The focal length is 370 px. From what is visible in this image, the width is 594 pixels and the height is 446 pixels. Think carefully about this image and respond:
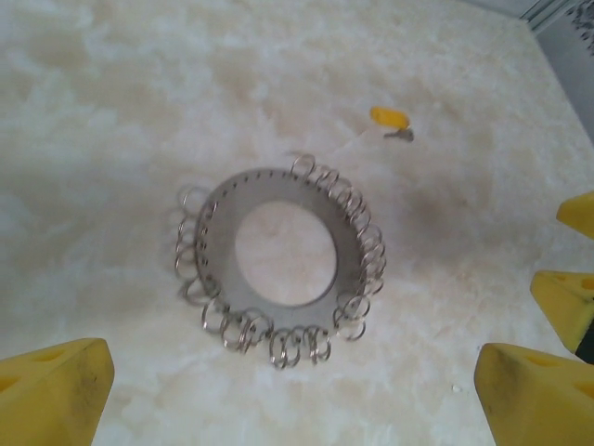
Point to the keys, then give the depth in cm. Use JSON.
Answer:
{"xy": [392, 122], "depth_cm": 38.9}

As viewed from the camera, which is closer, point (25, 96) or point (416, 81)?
point (25, 96)

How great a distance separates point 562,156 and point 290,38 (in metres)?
0.448

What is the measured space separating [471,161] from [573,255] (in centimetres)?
18.2

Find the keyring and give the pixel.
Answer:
(283, 255)

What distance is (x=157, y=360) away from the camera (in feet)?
0.709

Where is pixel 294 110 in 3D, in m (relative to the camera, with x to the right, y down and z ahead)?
(0.004, -0.107, 0.337)

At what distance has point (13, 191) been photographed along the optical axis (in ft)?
0.706

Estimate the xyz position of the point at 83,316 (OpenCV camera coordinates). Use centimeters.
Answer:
(-11.9, 5.2, 20.8)

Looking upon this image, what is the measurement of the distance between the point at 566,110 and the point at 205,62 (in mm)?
615

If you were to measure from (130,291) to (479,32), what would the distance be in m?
0.631

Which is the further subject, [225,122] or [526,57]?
[526,57]

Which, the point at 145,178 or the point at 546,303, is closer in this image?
the point at 546,303

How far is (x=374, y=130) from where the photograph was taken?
0.375 metres

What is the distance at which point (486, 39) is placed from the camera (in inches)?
22.54

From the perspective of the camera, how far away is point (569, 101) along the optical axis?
0.623 meters

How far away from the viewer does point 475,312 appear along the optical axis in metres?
0.343

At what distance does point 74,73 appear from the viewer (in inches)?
10.18

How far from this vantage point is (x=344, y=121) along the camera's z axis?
1.184 ft
